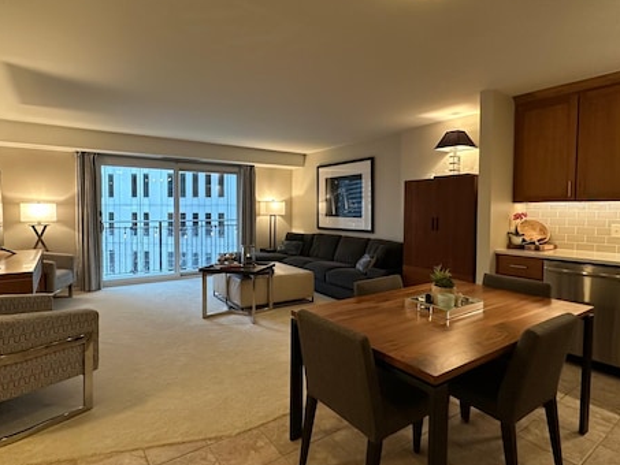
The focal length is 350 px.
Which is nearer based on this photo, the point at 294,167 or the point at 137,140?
the point at 137,140

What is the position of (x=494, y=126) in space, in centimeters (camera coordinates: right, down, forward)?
(175, -102, 341)

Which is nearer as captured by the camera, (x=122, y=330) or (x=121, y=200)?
(x=122, y=330)

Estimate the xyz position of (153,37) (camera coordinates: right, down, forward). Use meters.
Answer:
(-1.07, -1.33, 2.33)

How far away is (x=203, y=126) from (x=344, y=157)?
260 cm

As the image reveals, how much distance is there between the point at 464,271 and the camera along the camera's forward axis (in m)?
3.76

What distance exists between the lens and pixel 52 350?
207 cm

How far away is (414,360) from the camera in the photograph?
4.42 feet

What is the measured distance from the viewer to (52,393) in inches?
96.6

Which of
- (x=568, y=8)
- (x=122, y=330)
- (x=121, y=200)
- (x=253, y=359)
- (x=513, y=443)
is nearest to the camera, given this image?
(x=513, y=443)

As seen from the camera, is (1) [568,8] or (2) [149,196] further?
(2) [149,196]

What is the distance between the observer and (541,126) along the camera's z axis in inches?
135

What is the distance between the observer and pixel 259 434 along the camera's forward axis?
6.87 feet

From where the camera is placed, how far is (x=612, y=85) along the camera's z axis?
3008 millimetres

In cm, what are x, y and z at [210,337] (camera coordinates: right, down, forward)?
(-103, 106, 359)

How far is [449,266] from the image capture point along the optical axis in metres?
3.90

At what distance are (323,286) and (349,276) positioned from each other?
664 millimetres

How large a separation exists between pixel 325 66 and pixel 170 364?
279 cm

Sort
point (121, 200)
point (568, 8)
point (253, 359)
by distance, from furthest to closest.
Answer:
point (121, 200), point (253, 359), point (568, 8)

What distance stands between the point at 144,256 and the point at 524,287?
19.4 feet

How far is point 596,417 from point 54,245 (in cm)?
655

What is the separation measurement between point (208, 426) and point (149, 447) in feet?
1.11

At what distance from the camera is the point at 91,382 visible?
7.36 feet
